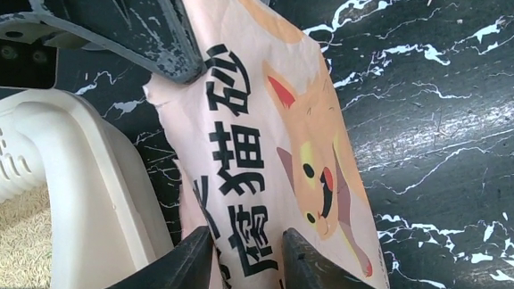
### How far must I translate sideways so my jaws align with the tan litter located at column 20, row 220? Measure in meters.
It comes to 0.259 m left.

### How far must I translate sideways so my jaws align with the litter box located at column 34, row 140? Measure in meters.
It comes to 0.157 m left.

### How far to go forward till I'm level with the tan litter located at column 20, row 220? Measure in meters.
0.144 m.

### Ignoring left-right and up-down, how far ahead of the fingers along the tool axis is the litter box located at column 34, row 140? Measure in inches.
4.3 in from the fingertips.

